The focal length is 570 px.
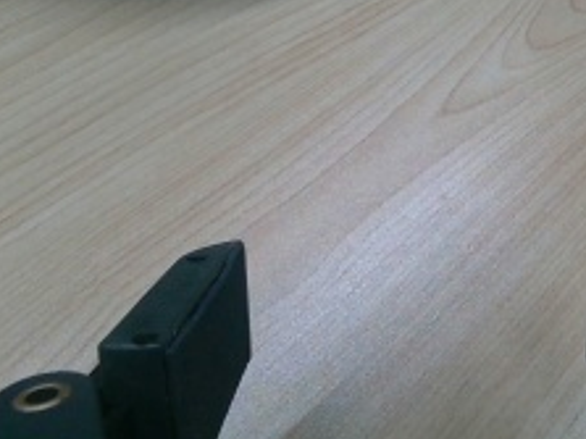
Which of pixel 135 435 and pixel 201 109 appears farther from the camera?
pixel 201 109

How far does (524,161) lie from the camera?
15.7 centimetres

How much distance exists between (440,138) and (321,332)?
0.071 meters

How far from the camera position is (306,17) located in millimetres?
207

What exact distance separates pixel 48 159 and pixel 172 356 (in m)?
0.123

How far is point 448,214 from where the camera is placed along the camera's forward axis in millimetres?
148

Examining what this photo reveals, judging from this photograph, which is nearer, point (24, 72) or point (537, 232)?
point (537, 232)

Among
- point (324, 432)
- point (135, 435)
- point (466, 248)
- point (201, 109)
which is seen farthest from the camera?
point (201, 109)

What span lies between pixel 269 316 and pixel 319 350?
0.049ft

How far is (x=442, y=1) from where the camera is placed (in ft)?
0.681

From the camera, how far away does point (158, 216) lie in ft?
0.513

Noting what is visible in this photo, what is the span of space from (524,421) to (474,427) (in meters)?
0.011

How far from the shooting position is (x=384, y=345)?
12.7 cm

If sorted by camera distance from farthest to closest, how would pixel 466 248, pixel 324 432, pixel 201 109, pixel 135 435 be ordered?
pixel 201 109 → pixel 466 248 → pixel 324 432 → pixel 135 435

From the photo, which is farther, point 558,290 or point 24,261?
point 24,261

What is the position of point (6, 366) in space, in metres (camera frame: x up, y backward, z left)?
(-0.033, -0.133, 0.063)

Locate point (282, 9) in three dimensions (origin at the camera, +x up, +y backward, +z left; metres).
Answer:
(0.075, -0.211, 0.003)

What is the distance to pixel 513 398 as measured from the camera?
0.116 meters

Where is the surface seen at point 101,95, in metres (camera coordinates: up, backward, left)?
(0.038, -0.188, 0.059)

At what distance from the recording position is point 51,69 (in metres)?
0.199

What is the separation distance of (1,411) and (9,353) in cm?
7.8

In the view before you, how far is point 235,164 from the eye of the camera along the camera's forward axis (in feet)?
0.545
